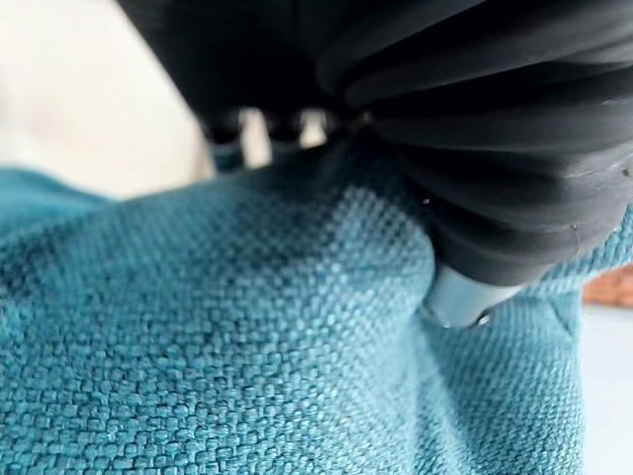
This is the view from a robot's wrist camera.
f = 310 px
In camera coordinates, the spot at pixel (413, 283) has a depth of 8 centimeters.
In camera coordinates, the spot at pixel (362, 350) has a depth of 8 centimeters.
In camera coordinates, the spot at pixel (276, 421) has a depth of 8 centimeters.
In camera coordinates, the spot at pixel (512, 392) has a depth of 10 centimeters.
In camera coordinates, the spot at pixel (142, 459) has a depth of 7 centimeters.
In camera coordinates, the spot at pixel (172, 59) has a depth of 8 centimeters.
